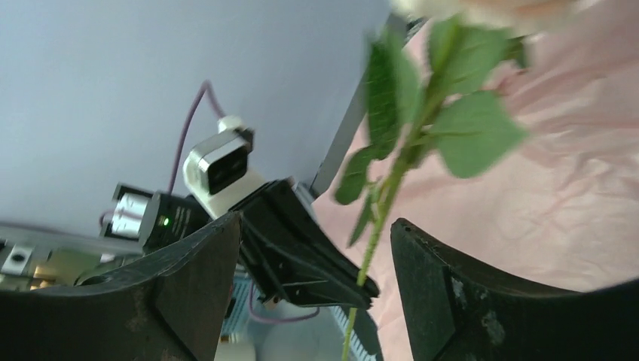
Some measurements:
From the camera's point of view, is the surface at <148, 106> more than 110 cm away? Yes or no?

No.

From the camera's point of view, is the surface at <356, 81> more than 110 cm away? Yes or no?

No.

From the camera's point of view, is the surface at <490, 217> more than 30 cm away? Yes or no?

Yes.

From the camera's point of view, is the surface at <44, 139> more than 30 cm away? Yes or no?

Yes.

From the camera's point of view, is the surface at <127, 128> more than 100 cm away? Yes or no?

No.

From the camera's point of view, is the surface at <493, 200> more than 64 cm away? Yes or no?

No.

